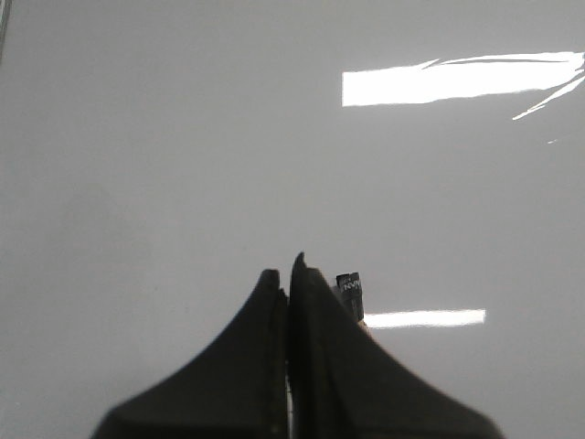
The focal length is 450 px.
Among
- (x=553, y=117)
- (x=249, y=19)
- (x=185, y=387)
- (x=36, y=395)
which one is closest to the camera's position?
(x=185, y=387)

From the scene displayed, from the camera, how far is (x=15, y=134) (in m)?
0.48

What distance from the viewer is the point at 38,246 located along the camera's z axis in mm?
448

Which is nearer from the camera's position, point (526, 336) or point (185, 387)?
point (185, 387)

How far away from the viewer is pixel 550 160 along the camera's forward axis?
45.0 centimetres

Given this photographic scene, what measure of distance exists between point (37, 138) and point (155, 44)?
0.528ft

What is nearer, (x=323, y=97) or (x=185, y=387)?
(x=185, y=387)

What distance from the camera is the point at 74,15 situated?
51.3 centimetres

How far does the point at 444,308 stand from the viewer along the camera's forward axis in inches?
16.49

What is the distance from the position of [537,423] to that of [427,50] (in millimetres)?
369

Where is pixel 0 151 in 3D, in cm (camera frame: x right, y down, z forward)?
(-30.5, -5.2, 47.5)

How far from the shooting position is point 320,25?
0.50 m

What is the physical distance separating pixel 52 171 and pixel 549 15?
54.2cm

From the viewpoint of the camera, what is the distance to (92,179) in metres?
0.47

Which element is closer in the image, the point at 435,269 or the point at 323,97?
the point at 435,269

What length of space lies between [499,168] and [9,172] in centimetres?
49.8

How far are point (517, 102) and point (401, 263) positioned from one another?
0.21 m

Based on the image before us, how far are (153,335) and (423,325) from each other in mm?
250

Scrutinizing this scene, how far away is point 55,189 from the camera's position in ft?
1.52

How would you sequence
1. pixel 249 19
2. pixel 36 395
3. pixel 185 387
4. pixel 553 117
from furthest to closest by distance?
pixel 249 19, pixel 553 117, pixel 36 395, pixel 185 387

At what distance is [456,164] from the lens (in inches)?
17.91

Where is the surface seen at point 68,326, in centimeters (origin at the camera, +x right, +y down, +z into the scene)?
(-21.0, 11.7, 42.5)

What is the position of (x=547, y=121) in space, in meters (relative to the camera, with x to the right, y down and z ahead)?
(0.257, -0.080, 0.458)
